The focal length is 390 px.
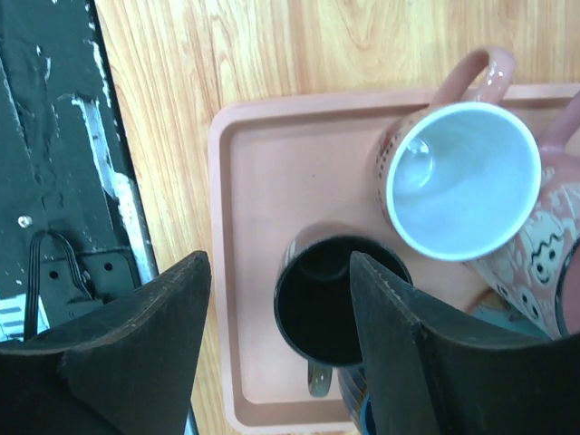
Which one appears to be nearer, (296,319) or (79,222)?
(296,319)

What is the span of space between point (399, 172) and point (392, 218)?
0.286 feet

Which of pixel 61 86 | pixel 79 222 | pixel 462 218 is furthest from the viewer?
pixel 79 222

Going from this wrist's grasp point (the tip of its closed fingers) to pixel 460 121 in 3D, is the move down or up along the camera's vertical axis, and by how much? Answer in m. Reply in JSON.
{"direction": "up", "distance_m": 0.061}

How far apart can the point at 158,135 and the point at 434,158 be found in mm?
182

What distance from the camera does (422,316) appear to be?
3.33 inches

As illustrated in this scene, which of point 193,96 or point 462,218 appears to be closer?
point 462,218

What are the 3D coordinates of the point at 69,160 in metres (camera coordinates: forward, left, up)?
(0.261, 0.151, 0.039)

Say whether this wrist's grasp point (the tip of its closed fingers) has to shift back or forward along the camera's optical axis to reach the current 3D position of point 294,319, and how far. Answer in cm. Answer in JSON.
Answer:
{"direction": "forward", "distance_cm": 5.3}

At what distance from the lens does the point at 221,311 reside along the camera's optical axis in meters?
0.253

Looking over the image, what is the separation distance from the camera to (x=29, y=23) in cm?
24.0

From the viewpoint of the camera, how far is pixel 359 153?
0.252 m

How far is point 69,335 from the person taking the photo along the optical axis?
2.75 inches

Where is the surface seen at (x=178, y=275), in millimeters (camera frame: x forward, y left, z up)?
(114, 33, -17)

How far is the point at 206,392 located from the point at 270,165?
190mm

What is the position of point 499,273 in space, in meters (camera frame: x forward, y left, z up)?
(0.194, -0.104, -0.028)

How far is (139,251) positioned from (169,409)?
201 mm

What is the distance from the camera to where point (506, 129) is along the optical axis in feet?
0.549

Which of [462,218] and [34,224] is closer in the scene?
[462,218]

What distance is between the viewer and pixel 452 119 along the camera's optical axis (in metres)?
0.170

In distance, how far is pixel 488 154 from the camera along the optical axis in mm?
193

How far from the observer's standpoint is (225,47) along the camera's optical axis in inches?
9.84

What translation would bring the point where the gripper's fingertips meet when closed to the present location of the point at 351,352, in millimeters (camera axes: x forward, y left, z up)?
(46, -39, -51)

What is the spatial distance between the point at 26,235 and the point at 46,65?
116mm

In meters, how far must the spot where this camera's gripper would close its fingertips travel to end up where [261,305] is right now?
0.135

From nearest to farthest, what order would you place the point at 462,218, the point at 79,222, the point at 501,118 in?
1. the point at 501,118
2. the point at 462,218
3. the point at 79,222

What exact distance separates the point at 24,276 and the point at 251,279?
16.5cm
